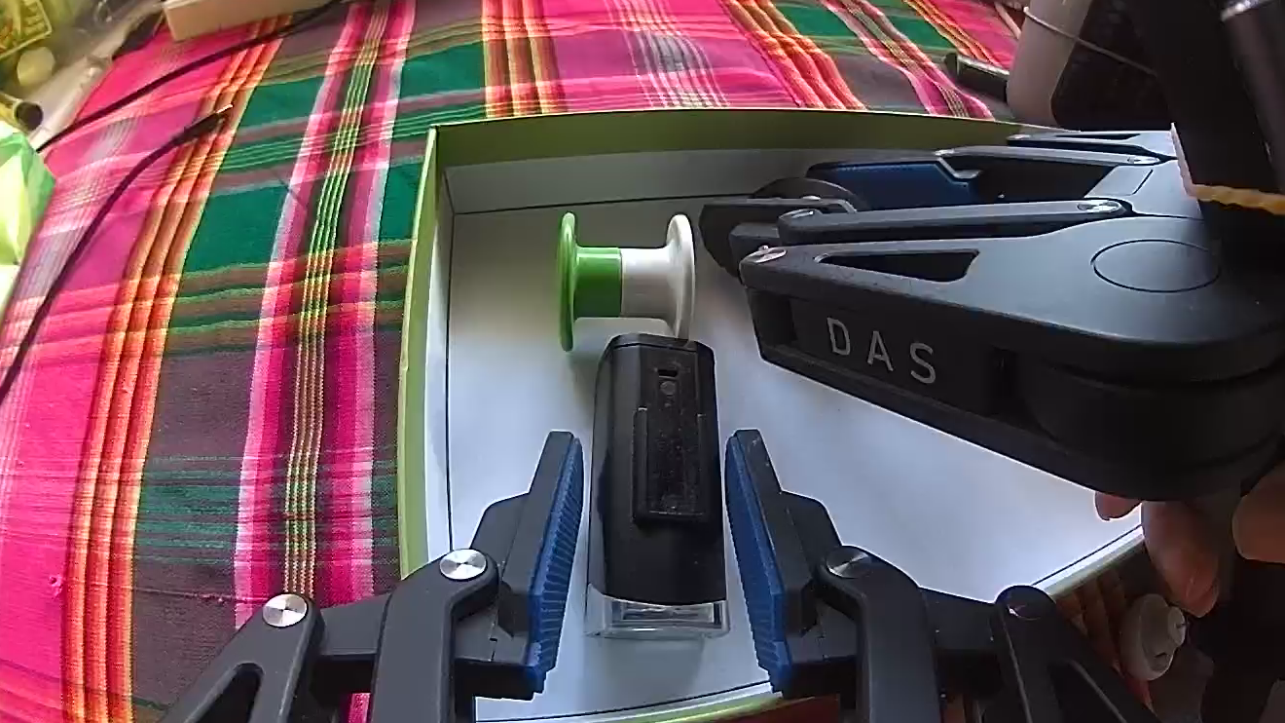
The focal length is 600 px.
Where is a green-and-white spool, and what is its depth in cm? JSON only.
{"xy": [600, 278], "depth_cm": 13.8}
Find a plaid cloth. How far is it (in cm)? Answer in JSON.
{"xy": [172, 467], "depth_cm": 11.9}
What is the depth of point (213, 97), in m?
0.21
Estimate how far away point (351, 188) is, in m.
0.18
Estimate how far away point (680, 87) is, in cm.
23.5
